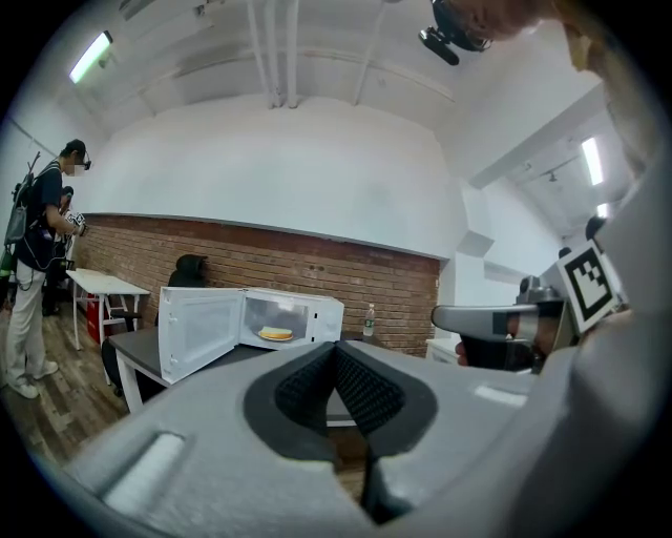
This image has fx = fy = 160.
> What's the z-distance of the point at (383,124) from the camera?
52.3 in
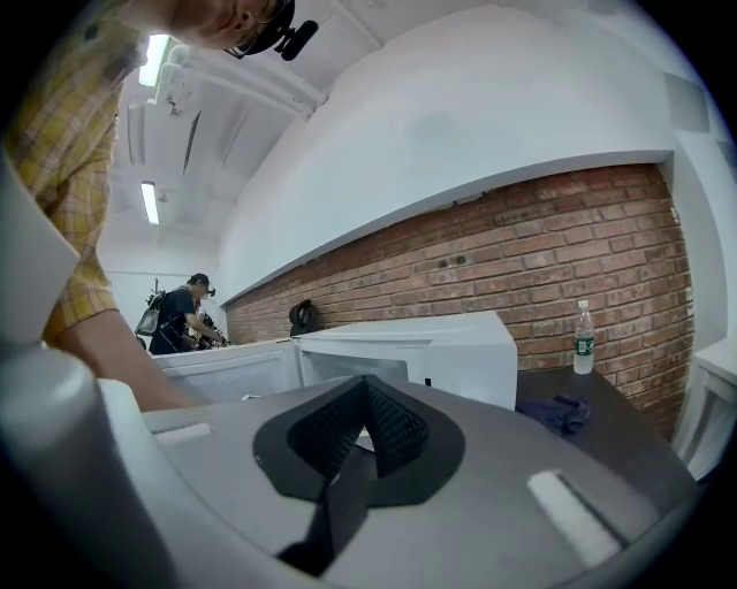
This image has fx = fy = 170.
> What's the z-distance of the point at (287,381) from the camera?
14.6 in
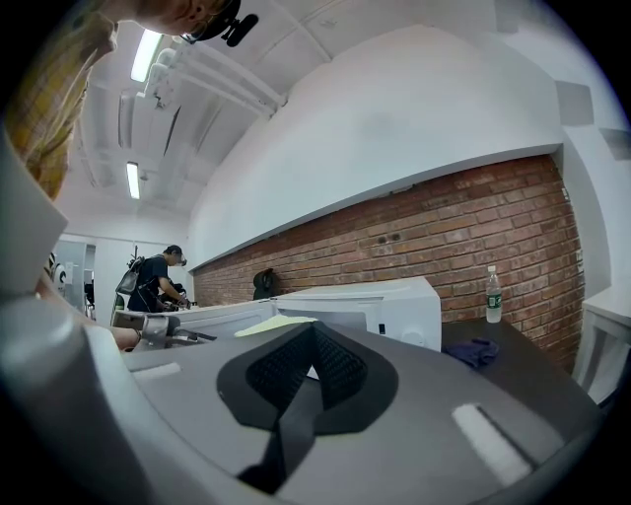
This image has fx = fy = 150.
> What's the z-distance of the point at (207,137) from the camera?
64.1 in
